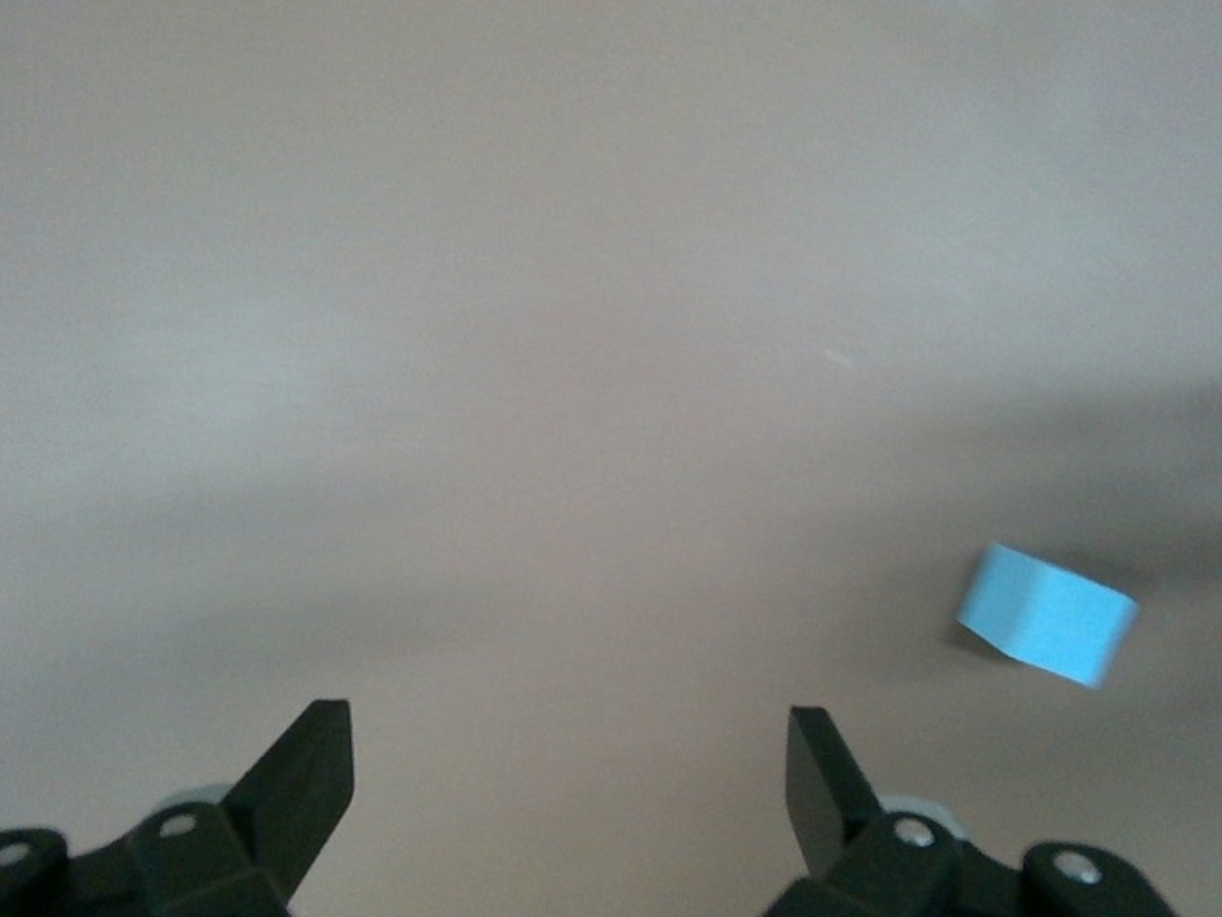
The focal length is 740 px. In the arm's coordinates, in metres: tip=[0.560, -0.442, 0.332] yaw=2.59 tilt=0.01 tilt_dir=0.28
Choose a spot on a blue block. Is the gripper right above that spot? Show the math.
Blue block: pixel (1041, 612)
Spot straight below the gripper: (604, 513)
Offset right in the picture ≈ 0.270 m
Offset up in the picture ≈ -0.058 m
Picture right, in the arm's axes = (cos(yaw), sin(yaw)) = (cos(2.59), sin(2.59)) = (-0.852, 0.524)
Picture up, in the arm's axes = (-sin(yaw), cos(yaw)) = (-0.524, -0.852)
Move = offset right · picture right + offset up · picture up = 0.270 · (-0.852, 0.524) + (-0.058) · (-0.524, -0.852) = (-0.200, 0.191) m
Goal = tip + move = (0.560, -0.442) + (-0.200, 0.191) = (0.360, -0.251) m
Length of the move = √((-0.200)² + 0.191²) = 0.277 m
Lined up (within 0.02 m)? 0.277 ≥ 0.02, so no
